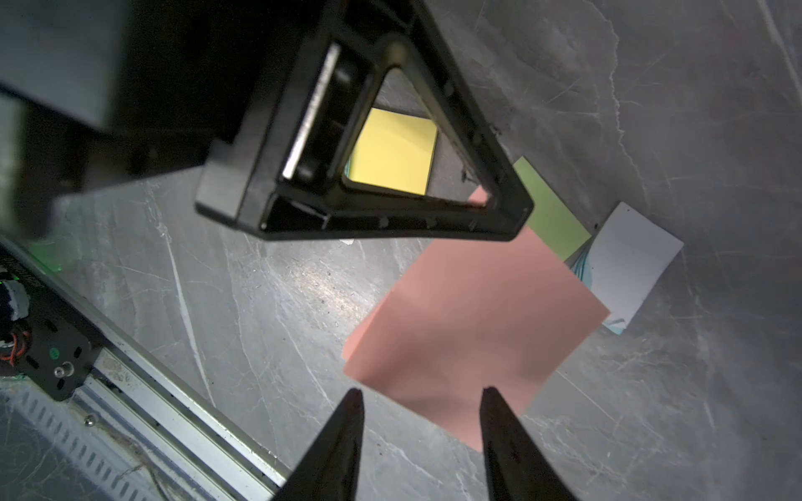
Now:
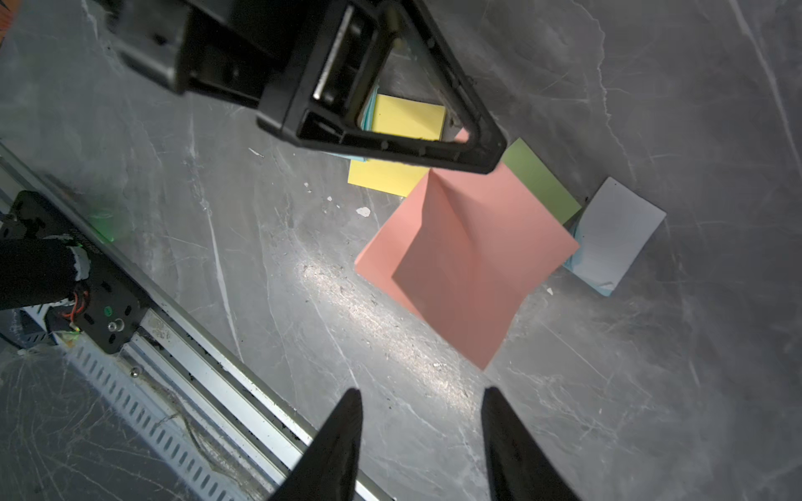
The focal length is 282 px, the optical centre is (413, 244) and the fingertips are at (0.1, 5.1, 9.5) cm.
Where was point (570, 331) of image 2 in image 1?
[577, 371]
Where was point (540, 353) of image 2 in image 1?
[545, 395]
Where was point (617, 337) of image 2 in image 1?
[627, 376]
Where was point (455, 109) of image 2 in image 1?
[472, 166]
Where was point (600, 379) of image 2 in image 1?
[608, 421]
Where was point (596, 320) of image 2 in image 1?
[605, 358]
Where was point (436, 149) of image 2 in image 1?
[449, 219]
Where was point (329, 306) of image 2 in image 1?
[310, 345]
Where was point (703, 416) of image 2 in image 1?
[717, 458]
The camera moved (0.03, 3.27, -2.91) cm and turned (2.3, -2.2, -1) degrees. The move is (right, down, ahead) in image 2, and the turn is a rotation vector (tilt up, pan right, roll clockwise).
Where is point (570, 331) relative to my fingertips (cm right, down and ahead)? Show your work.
Match in image 1: (577, 371)
Lens distortion: small
Corrected for the turn = (577, 371) rotated by (-2.3, 2.2, 1) degrees = (593, 391)
Shift in y = 391 - 331 = 60 px
Pixels from centre = 391 - 244 = 147 px
Depth = (focal length * move down - pixels from centre * move ahead) / shift = (282 * 3.27 - 147 * (-2.91)) / 60 = (922.14 - (-427.77)) / 60 = 1349.91 / 60 = 22.5 cm
Right of the camera ~ 12.5 cm
Down from the camera ~ 6.5 cm
From the fingertips = (right, down, depth) - fingertips = (12.5, 6.5, 22.5) - (0.1, 5.1, 9.5) = (12.4, 1.4, 13.0) cm
Between the fingers? no
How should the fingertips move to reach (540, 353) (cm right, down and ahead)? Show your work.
Match in image 1: (545, 395)
Lens distortion: small
Corrected for the turn = (545, 395) rotated by (-2.3, 2.2, 1) degrees = (559, 415)
Shift in y = 415 - 353 = 62 px
Pixels from centre = 415 - 244 = 171 px
Depth = (focal length * move down - pixels from centre * move ahead) / shift = (282 * 3.27 - 171 * (-2.91)) / 62 = (922.14 - (-497.61)) / 62 = 1419.75 / 62 = 22.9 cm
Right of the camera ~ 10.3 cm
Down from the camera ~ 8.3 cm
From the fingertips = (right, down, depth) - fingertips = (10.3, 8.3, 22.9) - (0.1, 5.1, 9.5) = (10.2, 3.2, 13.4) cm
Between the fingers? no
